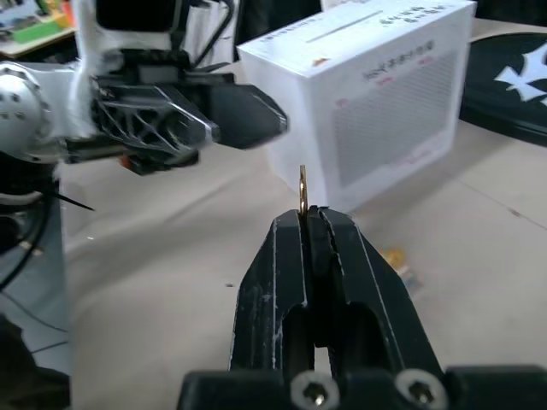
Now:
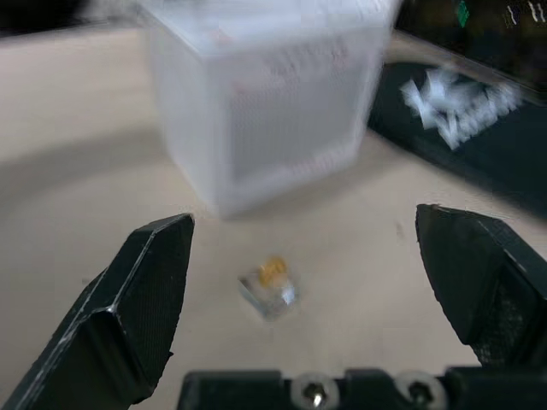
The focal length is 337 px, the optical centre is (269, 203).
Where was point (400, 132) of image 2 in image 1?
[498, 114]
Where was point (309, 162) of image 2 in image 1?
[407, 157]
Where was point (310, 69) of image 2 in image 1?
[400, 69]
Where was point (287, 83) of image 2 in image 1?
[380, 86]
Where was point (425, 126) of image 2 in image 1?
[525, 106]
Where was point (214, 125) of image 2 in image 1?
[319, 134]
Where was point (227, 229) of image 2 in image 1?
hidden
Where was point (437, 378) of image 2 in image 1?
on the gripper
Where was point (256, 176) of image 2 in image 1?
[359, 176]
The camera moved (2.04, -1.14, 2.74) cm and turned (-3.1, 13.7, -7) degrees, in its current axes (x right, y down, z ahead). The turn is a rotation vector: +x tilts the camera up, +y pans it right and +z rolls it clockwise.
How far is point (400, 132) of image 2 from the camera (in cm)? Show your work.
Match in image 1: (498, 114)
Lens distortion: small
With the camera's turn undone = (498, 114) rotated by (3.1, -13.7, 7) degrees = (406, 127)
Shift in x = 406 - 400 = 6 px, too small to triangulate
Depth by eye ~ 35.5 cm
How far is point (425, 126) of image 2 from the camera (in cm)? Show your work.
Match in image 1: (525, 106)
Lens distortion: small
With the camera's turn undone = (525, 106) rotated by (3.1, -13.7, 7) degrees = (427, 124)
Shift in x = 427 - 425 = 2 px, too small to triangulate
Depth by eye ~ 36.0 cm
